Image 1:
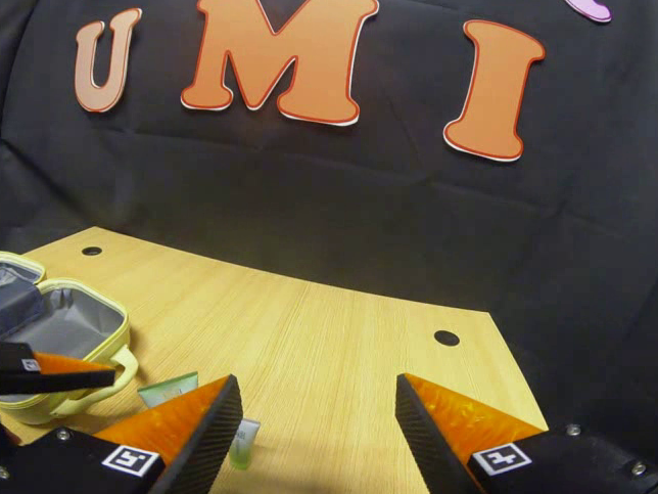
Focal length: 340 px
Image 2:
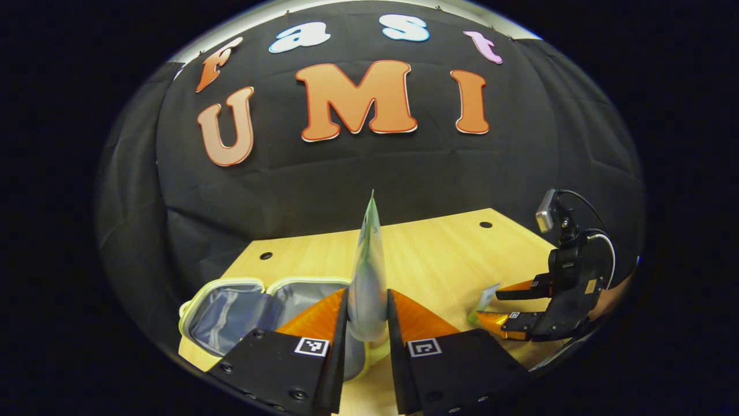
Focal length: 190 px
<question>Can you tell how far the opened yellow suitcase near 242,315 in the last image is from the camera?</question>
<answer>0.292 m.</answer>
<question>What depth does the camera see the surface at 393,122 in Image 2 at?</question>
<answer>0.530 m.</answer>
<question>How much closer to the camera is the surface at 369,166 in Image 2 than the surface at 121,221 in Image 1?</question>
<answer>0.108 m.</answer>
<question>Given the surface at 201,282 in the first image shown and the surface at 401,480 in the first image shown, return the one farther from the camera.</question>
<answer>The surface at 201,282 in the first image shown.</answer>
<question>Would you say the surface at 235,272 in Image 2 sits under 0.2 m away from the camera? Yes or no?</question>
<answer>No.</answer>
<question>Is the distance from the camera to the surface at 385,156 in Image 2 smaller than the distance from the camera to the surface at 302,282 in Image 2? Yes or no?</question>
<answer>No.</answer>
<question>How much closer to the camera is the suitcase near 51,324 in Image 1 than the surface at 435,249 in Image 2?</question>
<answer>0.186 m.</answer>
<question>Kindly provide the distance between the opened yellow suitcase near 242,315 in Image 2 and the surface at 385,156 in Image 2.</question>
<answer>0.675 m.</answer>
